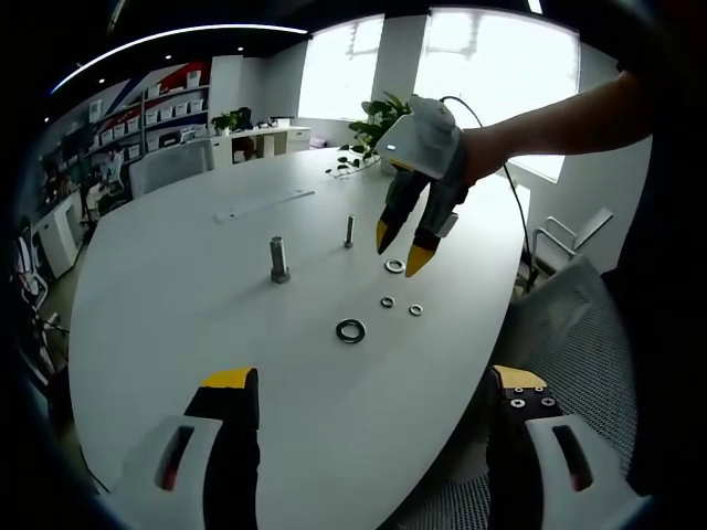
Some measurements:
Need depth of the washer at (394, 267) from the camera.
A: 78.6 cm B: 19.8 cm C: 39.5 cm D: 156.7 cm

C

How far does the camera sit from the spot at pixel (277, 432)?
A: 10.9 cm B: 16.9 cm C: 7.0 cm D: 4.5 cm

B

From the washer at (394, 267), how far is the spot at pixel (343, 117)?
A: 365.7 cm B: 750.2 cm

A

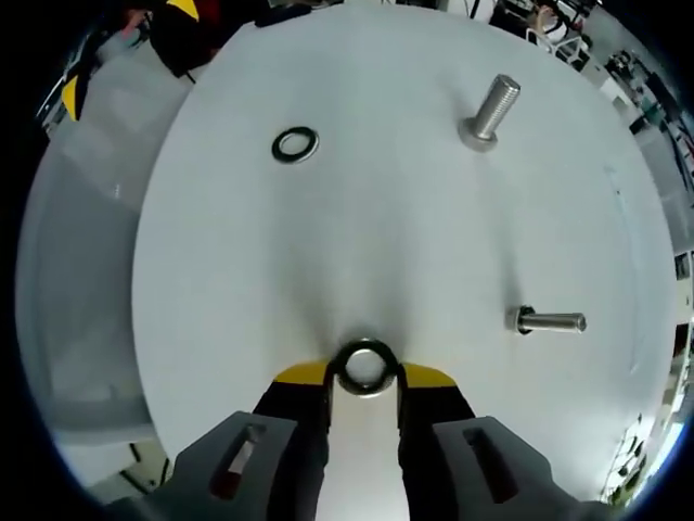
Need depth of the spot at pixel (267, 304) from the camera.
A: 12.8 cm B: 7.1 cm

A

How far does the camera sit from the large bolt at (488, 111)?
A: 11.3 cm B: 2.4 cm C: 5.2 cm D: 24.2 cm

A

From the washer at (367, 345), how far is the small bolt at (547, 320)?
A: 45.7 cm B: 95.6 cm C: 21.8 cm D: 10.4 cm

D

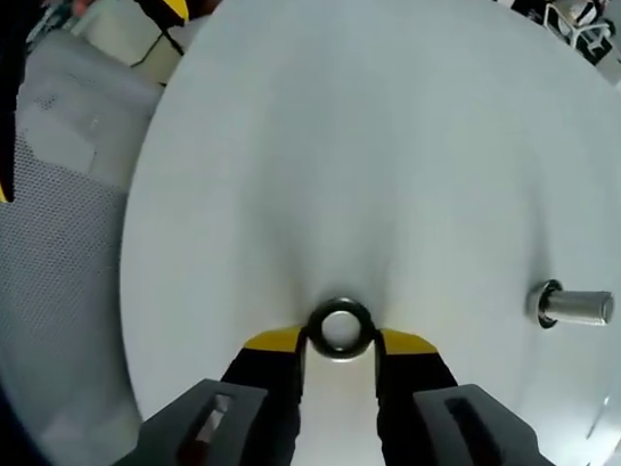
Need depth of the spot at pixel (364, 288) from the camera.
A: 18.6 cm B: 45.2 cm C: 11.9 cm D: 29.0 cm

C

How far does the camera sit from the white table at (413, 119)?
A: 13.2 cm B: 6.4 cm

A

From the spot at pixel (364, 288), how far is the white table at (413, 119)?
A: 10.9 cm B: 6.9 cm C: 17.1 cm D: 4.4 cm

A

